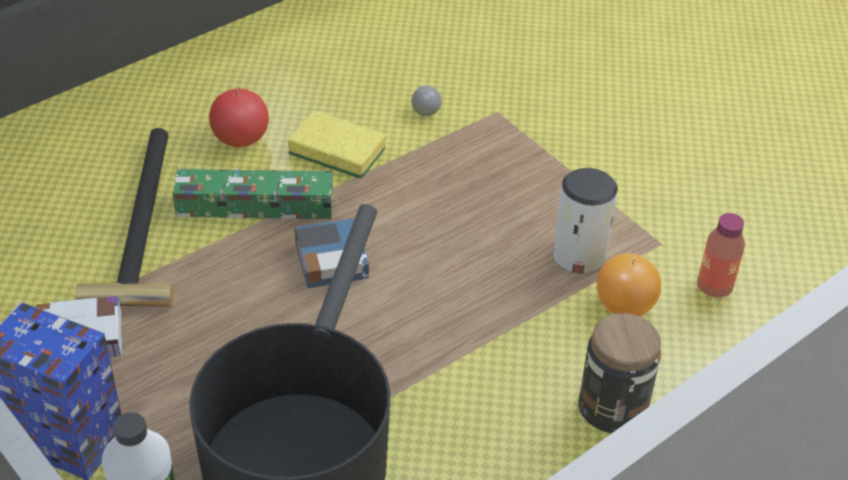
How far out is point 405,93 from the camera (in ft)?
6.072

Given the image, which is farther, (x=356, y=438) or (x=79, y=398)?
(x=356, y=438)

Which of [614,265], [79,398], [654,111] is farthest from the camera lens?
[654,111]

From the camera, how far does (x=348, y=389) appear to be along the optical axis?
4.640ft

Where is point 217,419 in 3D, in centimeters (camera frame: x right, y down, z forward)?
(-22.0, 19.1, 139.2)

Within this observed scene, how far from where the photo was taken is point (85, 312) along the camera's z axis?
149.0cm

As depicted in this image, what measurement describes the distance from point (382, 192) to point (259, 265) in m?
0.202

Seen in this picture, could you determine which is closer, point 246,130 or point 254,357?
point 254,357

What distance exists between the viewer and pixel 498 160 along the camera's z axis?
1.750m

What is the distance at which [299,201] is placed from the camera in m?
1.635

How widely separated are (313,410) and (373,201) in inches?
13.85

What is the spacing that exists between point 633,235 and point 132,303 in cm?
62.4

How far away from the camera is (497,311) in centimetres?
155.0

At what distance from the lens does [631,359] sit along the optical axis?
1.344 m

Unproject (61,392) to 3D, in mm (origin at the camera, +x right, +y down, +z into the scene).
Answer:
(-350, 147, 1261)

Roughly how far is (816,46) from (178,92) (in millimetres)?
948

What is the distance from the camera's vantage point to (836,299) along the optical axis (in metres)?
0.758

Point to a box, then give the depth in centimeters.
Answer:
(325,251), 157.4 centimeters
